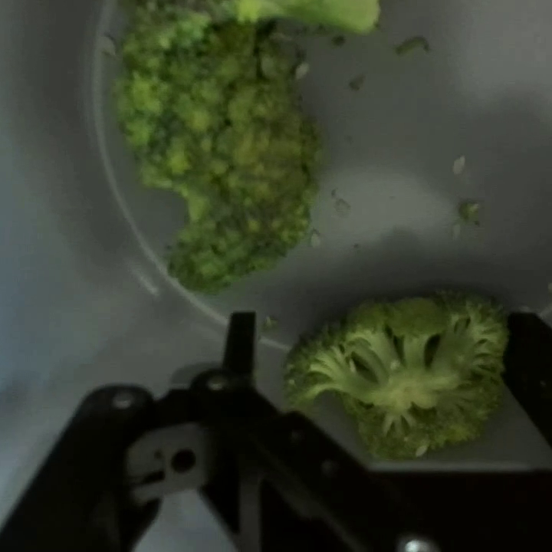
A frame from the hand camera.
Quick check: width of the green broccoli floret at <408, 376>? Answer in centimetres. Roughly 7 cm
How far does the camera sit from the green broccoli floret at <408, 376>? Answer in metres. Roughly 0.16 m
